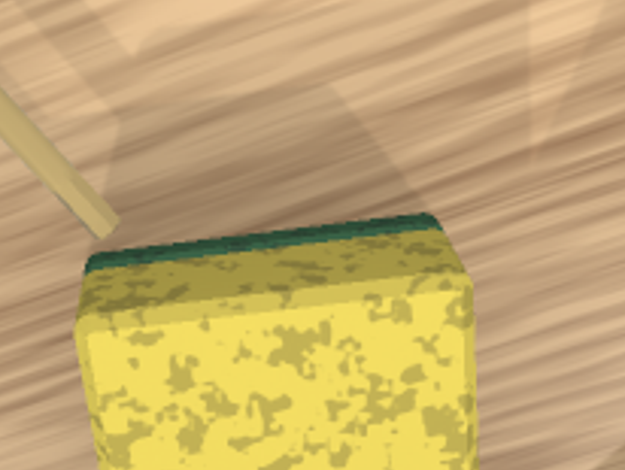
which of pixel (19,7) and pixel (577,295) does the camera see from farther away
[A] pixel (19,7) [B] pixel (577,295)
[B]

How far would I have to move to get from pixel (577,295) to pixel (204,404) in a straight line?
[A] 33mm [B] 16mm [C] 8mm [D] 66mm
[D]

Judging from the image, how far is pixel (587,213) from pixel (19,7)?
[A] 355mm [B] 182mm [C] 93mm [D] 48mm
[C]

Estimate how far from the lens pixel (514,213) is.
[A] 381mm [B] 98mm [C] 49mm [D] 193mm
[D]

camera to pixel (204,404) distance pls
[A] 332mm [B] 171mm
[B]

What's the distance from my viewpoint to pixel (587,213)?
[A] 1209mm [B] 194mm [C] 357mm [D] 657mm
[B]

